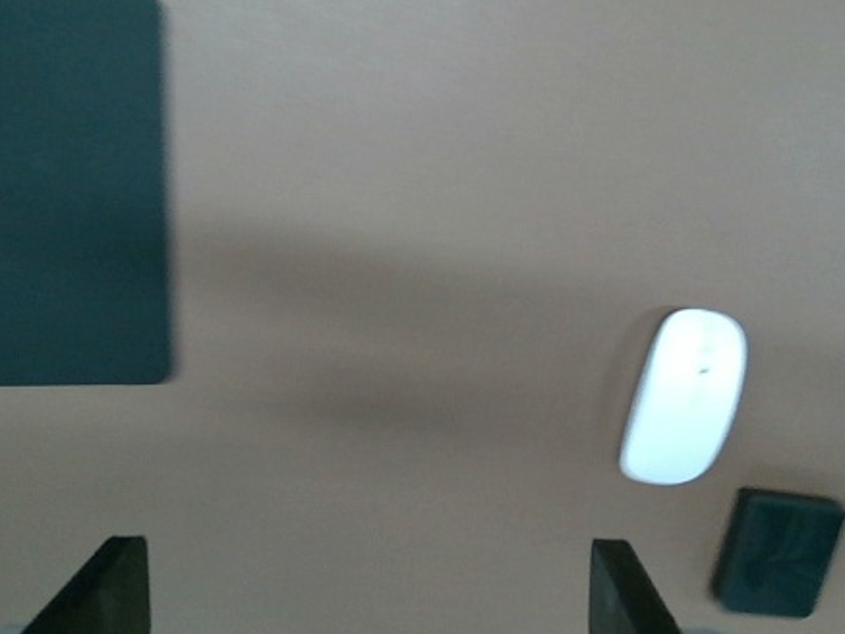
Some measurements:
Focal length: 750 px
- Ranking the objects by how close they appear to the image's bottom edge, closest first, does the phone rank above the mouse?
- yes
- In which direction, left or right, would the mouse travel across the frame if it were brought toward the middle?
- left
- Which edge of the photo, right or left, is the phone farther from?
- left
- Moving sideways at a steady speed, the phone would exit the picture slowest by heading which way, right or left?
- left
- In a NumPy image array indexed as img[row, col] with row 0 at the top, is the row index of the phone larger than that of the mouse?
- yes
